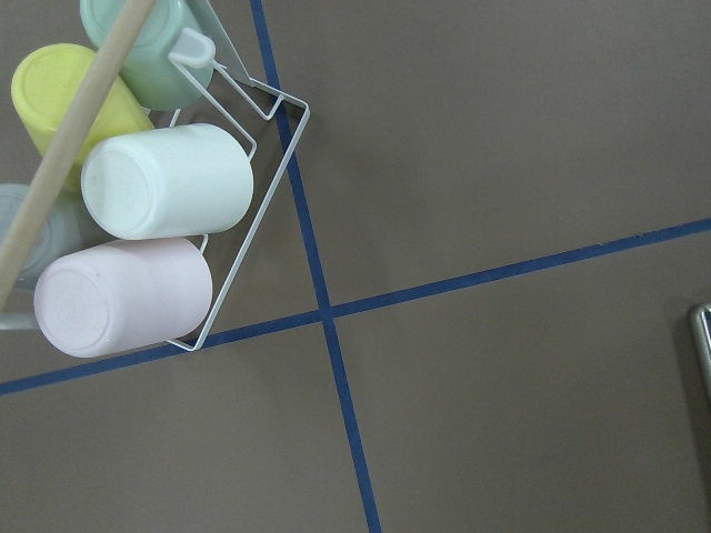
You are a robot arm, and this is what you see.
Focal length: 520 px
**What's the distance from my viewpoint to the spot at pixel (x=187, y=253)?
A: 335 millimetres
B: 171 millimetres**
A

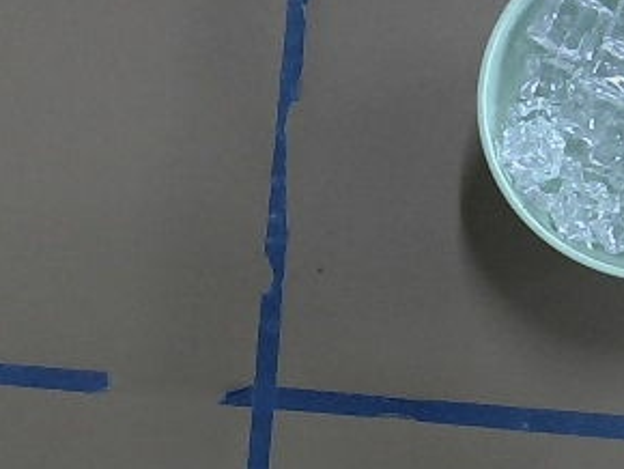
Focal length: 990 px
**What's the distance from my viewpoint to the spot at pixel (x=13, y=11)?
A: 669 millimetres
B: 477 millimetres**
B

